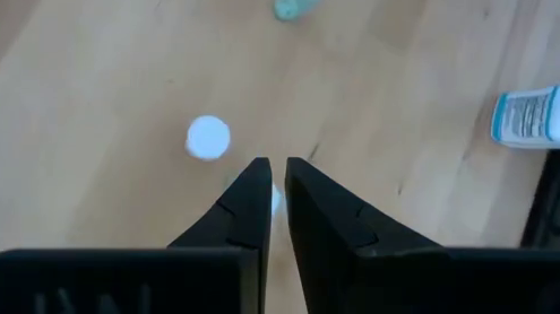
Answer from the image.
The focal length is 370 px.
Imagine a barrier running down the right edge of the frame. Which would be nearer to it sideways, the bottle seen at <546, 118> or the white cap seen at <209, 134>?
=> the bottle
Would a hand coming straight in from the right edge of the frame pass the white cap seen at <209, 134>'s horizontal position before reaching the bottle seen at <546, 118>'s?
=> no
